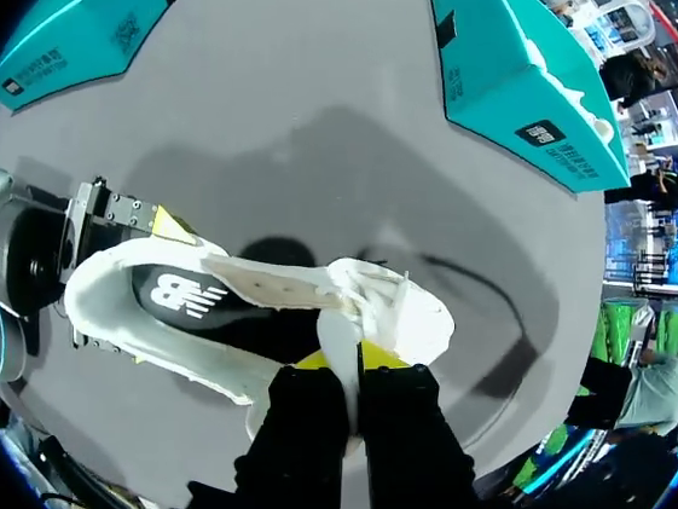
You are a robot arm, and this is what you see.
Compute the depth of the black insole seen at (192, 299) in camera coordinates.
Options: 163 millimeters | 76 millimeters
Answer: 163 millimeters
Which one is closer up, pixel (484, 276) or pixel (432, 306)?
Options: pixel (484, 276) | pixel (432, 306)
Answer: pixel (432, 306)
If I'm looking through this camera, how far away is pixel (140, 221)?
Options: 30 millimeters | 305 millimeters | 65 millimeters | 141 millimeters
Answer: 141 millimeters
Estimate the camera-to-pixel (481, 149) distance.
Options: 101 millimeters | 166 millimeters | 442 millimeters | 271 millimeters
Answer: 271 millimeters
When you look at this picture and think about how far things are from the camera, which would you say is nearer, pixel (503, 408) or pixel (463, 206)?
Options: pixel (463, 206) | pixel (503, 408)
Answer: pixel (463, 206)
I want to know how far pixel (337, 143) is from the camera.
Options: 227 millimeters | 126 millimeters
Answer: 227 millimeters
